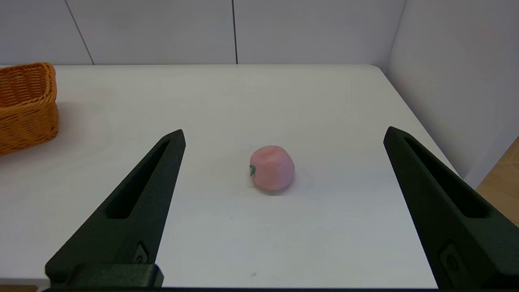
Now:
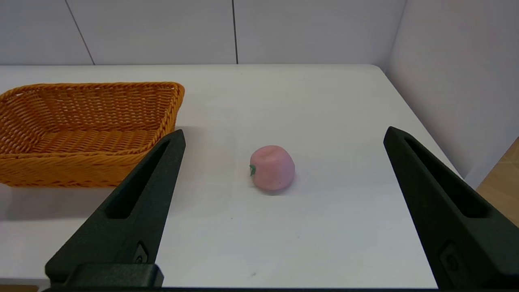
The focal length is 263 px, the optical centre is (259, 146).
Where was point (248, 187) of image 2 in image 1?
[248, 188]
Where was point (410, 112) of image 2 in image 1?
[410, 112]
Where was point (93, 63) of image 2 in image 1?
[92, 63]
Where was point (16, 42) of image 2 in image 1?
[14, 41]
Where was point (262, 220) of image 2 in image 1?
[261, 220]
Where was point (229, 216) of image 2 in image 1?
[228, 216]
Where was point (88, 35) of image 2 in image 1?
[87, 35]
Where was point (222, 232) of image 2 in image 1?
[222, 232]
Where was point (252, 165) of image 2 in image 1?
[252, 165]
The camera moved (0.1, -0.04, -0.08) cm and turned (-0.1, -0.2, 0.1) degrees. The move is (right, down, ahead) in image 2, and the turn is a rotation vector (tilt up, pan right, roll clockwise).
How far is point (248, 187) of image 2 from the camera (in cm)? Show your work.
Same point in image 1: (248, 188)
Lens distortion: small
With the camera's turn undone = (248, 188) rotated by (0.1, 0.2, -0.1) degrees = (249, 188)
Parallax in x = 249 - 248 = 1 px, too small to triangulate
Depth ≈ 35.9 cm
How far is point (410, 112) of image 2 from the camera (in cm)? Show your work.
Same point in image 1: (410, 112)
Lens distortion: small
With the camera's turn undone = (410, 112) rotated by (0.1, 0.2, -0.1) degrees = (411, 111)
Parallax in x = 411 - 410 = 1 px, too small to triangulate
Depth ≈ 49.4 cm
